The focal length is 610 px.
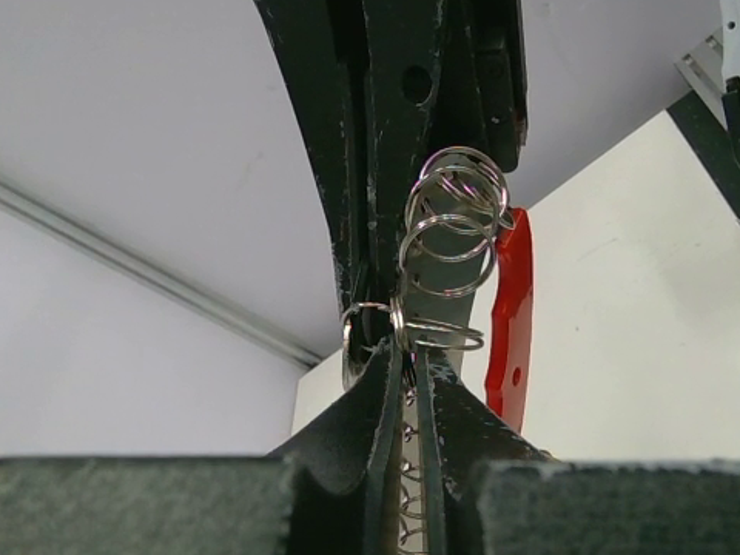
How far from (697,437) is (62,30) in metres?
0.780

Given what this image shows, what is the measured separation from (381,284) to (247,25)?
621mm

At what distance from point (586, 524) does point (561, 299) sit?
0.641 meters

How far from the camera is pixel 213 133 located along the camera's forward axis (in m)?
0.794

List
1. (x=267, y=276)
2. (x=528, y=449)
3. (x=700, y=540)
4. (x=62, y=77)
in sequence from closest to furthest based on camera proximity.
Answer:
(x=700, y=540)
(x=528, y=449)
(x=62, y=77)
(x=267, y=276)

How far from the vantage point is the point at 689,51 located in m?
0.678

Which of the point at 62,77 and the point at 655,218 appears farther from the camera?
the point at 62,77

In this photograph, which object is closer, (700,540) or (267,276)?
(700,540)

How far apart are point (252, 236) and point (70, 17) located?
1.142 feet

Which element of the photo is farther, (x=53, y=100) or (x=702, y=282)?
(x=53, y=100)

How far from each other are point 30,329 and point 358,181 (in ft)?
2.456

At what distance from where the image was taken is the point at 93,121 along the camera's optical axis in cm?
79.5

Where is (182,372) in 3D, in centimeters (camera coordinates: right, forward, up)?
(-26.8, 89.1, -13.6)

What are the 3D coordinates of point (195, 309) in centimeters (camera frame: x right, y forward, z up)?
(-27.3, 97.2, -5.0)

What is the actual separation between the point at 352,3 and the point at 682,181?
548 millimetres

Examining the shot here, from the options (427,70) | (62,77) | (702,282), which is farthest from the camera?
(62,77)

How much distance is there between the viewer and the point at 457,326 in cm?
15.8

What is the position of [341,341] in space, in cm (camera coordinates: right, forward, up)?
(-4.7, 104.4, -10.9)

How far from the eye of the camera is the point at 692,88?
2.134ft

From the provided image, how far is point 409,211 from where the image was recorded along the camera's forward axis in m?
0.158

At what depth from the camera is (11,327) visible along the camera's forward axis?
30.07 inches

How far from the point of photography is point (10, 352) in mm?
747

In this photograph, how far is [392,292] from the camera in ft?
0.540
